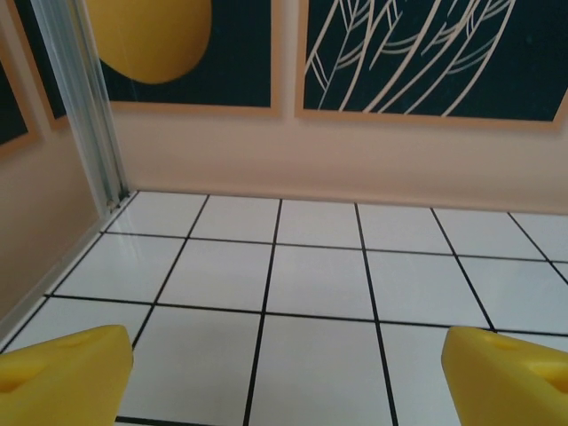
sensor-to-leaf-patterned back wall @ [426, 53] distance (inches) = 15.8
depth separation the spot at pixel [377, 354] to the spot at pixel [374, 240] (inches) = 5.0
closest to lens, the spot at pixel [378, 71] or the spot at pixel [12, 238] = spot at pixel [12, 238]
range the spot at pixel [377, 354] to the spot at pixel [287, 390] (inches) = 3.1
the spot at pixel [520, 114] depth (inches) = 16.8
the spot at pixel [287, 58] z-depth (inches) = 16.5
